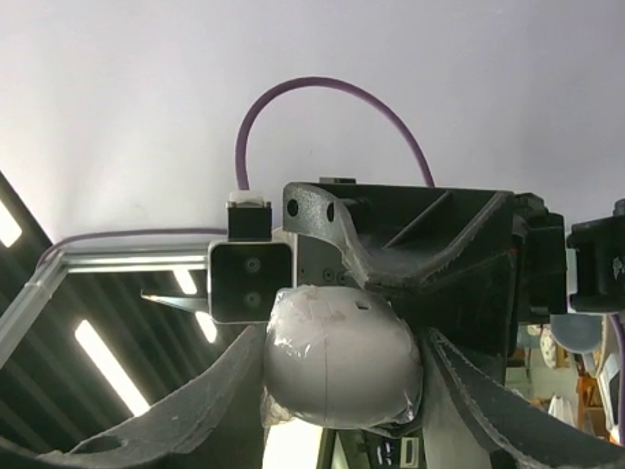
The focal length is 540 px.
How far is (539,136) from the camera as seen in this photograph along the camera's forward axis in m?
0.666

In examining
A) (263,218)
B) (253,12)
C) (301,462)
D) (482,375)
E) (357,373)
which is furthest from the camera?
(301,462)

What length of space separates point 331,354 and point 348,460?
5053 millimetres

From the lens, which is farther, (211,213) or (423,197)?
(211,213)

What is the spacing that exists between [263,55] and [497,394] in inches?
24.42

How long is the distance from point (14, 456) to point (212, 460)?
4.3cm

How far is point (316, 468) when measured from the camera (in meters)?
4.439

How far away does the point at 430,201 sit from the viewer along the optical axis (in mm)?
205

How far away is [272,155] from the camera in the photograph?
0.754 metres

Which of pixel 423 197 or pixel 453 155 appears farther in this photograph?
pixel 453 155

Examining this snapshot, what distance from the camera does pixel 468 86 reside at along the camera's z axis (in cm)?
63.8

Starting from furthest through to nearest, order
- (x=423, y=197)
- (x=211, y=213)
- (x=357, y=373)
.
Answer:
(x=211, y=213), (x=423, y=197), (x=357, y=373)

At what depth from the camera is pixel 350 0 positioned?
594 millimetres

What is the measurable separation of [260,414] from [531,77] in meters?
0.609

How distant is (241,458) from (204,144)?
27.32 inches

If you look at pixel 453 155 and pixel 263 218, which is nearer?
pixel 263 218

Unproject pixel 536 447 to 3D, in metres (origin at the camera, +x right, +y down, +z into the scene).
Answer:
(0.028, 0.027, 0.063)

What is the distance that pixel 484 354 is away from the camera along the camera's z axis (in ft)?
0.637

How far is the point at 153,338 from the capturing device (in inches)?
144.20

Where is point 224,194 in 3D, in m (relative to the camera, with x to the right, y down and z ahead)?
(-0.130, -0.059, 0.818)

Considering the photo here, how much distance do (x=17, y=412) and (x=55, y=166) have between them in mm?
2503

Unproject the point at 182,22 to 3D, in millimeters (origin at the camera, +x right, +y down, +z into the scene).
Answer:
(-149, -244, 641)

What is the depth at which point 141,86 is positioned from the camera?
0.709 m
